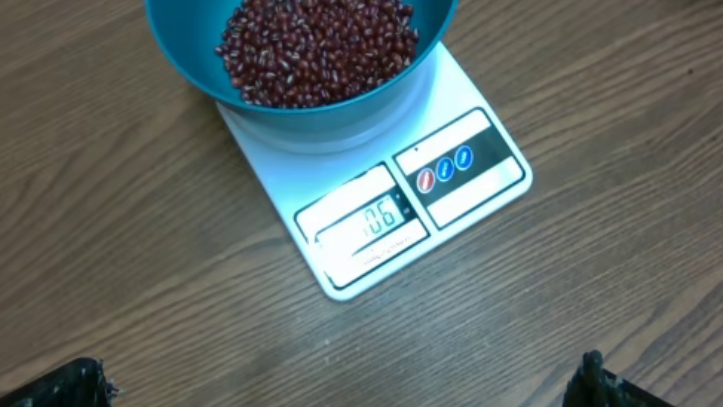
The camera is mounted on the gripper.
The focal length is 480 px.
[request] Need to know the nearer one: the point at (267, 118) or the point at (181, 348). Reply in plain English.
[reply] Comparing the point at (267, 118) with the point at (181, 348), the nearer to the camera is the point at (267, 118).
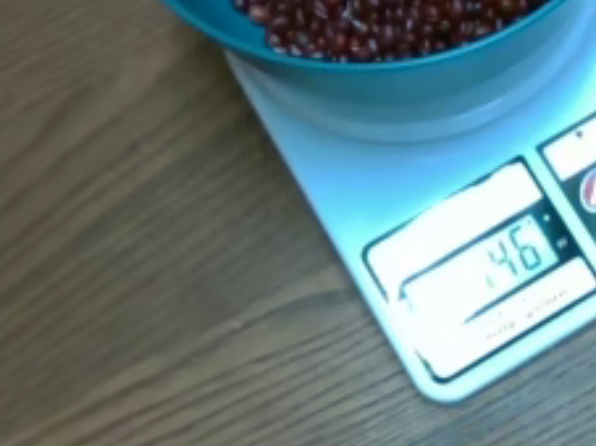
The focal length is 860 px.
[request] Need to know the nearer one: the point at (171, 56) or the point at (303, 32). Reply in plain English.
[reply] Comparing the point at (171, 56) with the point at (303, 32), the nearer to the camera is the point at (303, 32).
